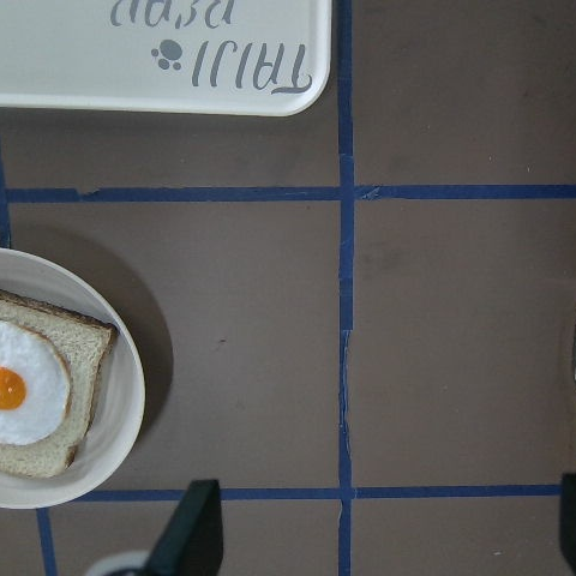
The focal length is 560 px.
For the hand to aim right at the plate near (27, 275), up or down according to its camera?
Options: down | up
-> up
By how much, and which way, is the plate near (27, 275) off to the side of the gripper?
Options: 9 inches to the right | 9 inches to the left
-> 9 inches to the left
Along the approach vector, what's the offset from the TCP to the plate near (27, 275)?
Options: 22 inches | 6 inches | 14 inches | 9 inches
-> 9 inches
